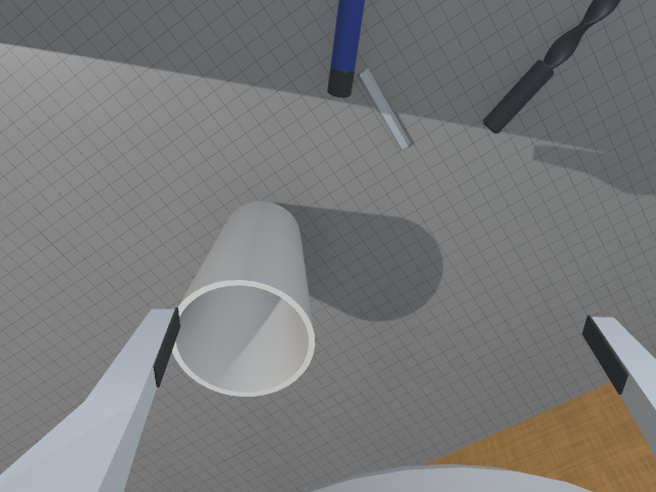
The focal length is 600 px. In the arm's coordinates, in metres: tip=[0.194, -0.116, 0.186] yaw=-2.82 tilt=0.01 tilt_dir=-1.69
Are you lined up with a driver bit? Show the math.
Driver bit: pixel (382, 109)
Going straight down, the gripper lands at: (350, 109)
Gap right in the picture ≈ 0.017 m
Gap up in the picture ≈ 0.002 m
Picture right, in the arm's axes = (cos(yaw), sin(yaw)) = (cos(-2.82), sin(-2.82)) = (-0.949, -0.316)
Picture up, in the arm's axes = (-sin(yaw), cos(yaw)) = (0.316, -0.949)
Move = gap right × picture right + gap up × picture up = 0.017 × (-0.949, -0.316) + 0.002 × (0.316, -0.949) = (-0.016, -0.007) m
New position = tip + move = (0.194, -0.116) + (-0.016, -0.007) = (0.178, -0.123) m
Distance to move = √((-0.016)² + (-0.007)²) = 0.017 m
Lined up (within 0.02 m)? 0.017 < 0.02, so yes
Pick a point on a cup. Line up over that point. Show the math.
Cup: pixel (247, 319)
Going straight down, the gripper lands at: (350, 109)
Gap right in the picture ≈ -0.058 m
Gap up in the picture ≈ -0.110 m
Picture right, in the arm's axes = (cos(yaw), sin(yaw)) = (cos(-2.82), sin(-2.82)) = (-0.949, -0.316)
Picture up, in the arm's axes = (-sin(yaw), cos(yaw)) = (0.316, -0.949)
Move = gap right × picture right + gap up × picture up = -0.058 × (-0.949, -0.316) + (-0.110) × (0.316, -0.949) = (0.020, 0.123) m
New position = tip + move = (0.194, -0.116) + (0.020, 0.123) = (0.214, 0.007) m
Distance to move = √(0.020² + 0.123²) = 0.125 m
Lined up before the move (within 0.02 m)? 0.125 ≥ 0.02, so no
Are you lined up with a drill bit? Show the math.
Drill bit: pixel (545, 67)
Going straight down, the gripper lands at: (350, 109)
Gap right in the picture ≈ 0.103 m
Gap up in the picture ≈ 0.029 m
Picture right, in the arm's axes = (cos(yaw), sin(yaw)) = (cos(-2.82), sin(-2.82)) = (-0.949, -0.316)
Picture up, in the arm's axes = (-sin(yaw), cos(yaw)) = (0.316, -0.949)
Move = gap right × picture right + gap up × picture up = 0.103 × (-0.949, -0.316) + 0.029 × (0.316, -0.949) = (-0.089, -0.060) m
New position = tip + move = (0.194, -0.116) + (-0.089, -0.060) = (0.105, -0.176) m
Distance to move = √((-0.089)² + (-0.060)²) = 0.107 m
Lined up (within 0.02 m)? 0.107 ≥ 0.02, so no
